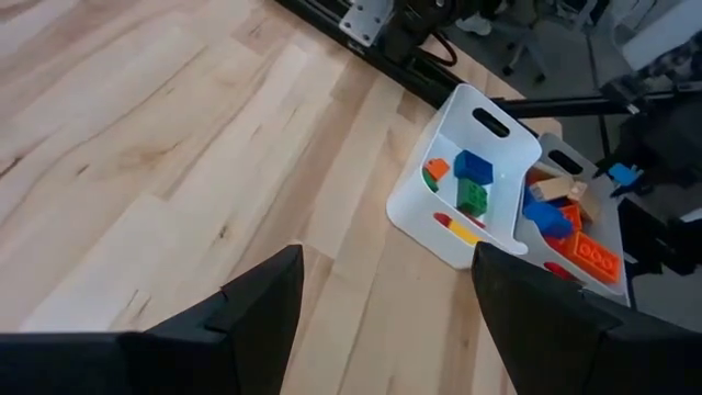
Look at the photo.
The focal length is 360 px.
lateral correction for the block @ column 472, row 166 (centimeters; use signs: + is left): -14.4
approach-axis distance from fingertips to the block @ column 472, row 166 (centimeters): 35.9
